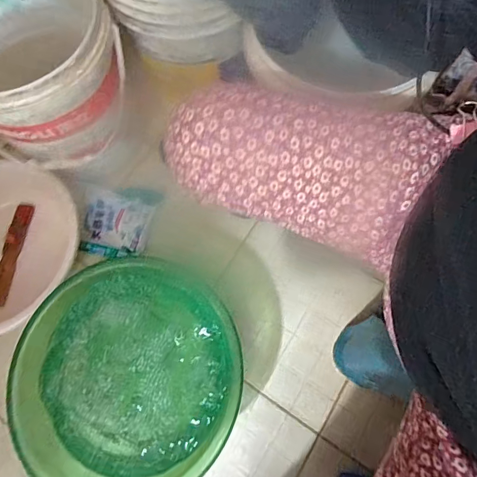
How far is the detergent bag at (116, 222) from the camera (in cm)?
84.2
